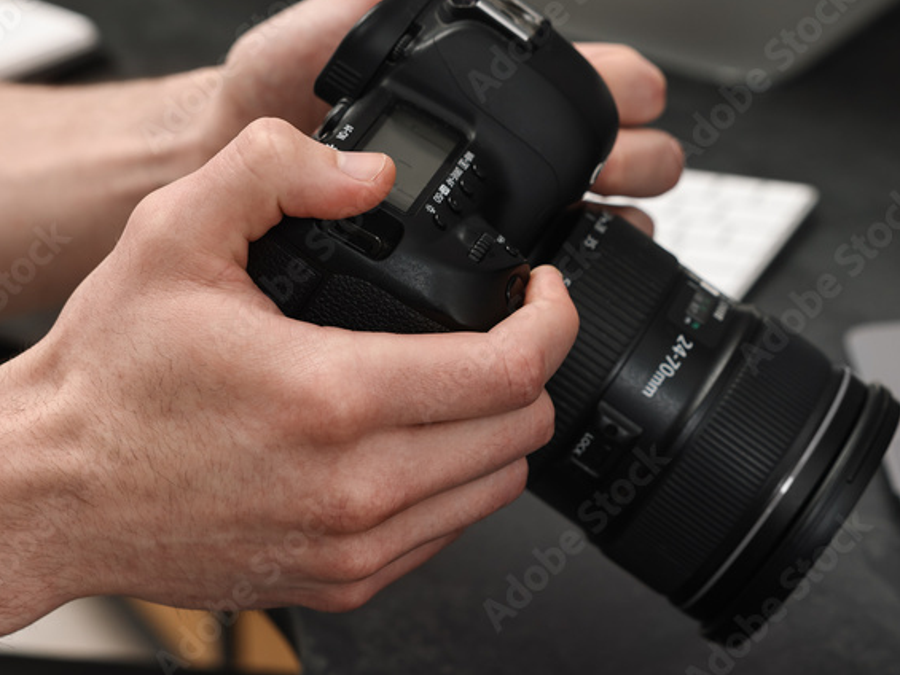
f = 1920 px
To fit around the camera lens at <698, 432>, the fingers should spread 8 centimeters.
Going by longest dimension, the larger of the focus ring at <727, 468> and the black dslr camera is the black dslr camera.
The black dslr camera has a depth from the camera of 53 centimeters.
